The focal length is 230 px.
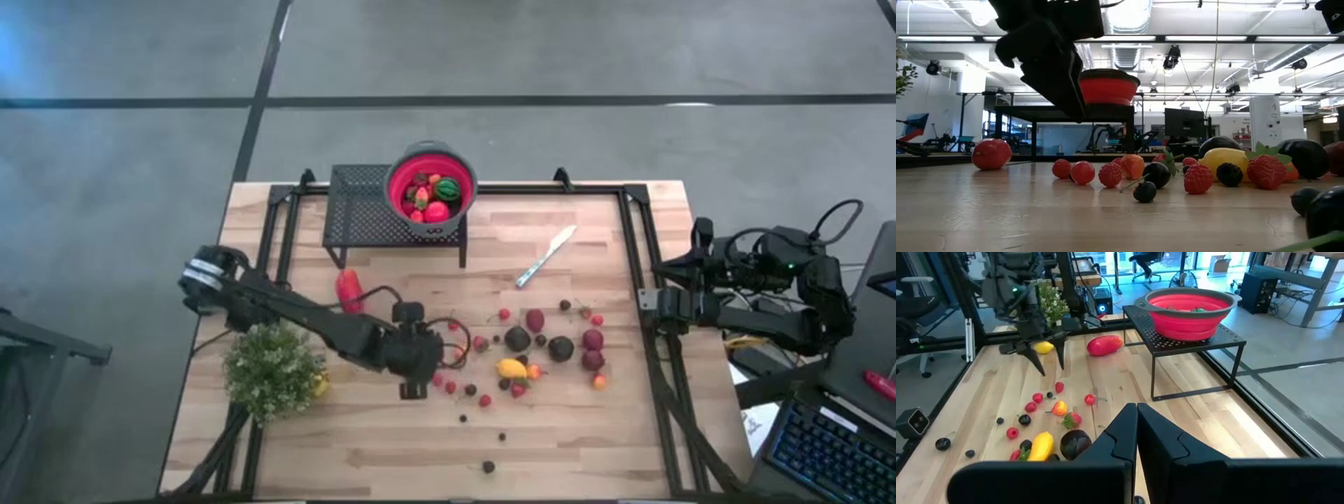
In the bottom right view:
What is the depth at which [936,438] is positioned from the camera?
474 millimetres

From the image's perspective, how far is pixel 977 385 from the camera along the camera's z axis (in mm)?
631

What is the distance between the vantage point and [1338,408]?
1615 millimetres

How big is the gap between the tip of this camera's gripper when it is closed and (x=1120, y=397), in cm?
45.8

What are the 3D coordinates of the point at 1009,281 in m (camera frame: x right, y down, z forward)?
(-0.200, -0.178, 0.418)

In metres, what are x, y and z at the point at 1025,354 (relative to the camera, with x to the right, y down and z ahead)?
(-0.206, -0.053, 0.508)

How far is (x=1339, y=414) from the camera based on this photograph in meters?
1.571

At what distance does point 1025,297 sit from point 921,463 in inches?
14.85

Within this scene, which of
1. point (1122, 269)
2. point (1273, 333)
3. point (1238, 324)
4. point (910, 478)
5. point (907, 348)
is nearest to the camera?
point (910, 478)

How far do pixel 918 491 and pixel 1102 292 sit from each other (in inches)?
91.62

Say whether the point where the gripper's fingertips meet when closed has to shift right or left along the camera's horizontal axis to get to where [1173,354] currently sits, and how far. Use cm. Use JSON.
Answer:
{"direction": "right", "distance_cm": 10.7}

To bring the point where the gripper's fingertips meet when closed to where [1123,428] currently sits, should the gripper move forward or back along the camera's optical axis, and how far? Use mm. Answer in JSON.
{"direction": "back", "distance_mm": 32}

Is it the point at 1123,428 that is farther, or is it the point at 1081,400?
the point at 1081,400

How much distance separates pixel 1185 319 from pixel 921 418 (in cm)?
58.8

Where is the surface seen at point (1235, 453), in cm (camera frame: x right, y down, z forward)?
(21.8, 13.9, 41.9)

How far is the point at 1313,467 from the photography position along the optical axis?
3.5 cm

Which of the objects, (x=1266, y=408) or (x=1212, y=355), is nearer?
(x=1266, y=408)

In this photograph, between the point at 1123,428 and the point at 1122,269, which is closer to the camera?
the point at 1123,428

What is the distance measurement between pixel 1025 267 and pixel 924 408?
45.0cm

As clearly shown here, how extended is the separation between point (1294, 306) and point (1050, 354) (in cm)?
339.8

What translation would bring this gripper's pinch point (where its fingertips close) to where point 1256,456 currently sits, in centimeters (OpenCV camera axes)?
(24.1, 12.5, 30.2)

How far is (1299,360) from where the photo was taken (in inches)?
83.97

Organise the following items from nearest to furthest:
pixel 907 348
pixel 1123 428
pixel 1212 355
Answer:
pixel 1123 428 → pixel 1212 355 → pixel 907 348

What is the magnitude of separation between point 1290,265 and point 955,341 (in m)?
3.939

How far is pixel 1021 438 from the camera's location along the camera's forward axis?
1.533ft

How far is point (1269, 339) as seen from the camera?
2.513m

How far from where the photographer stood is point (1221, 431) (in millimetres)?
462
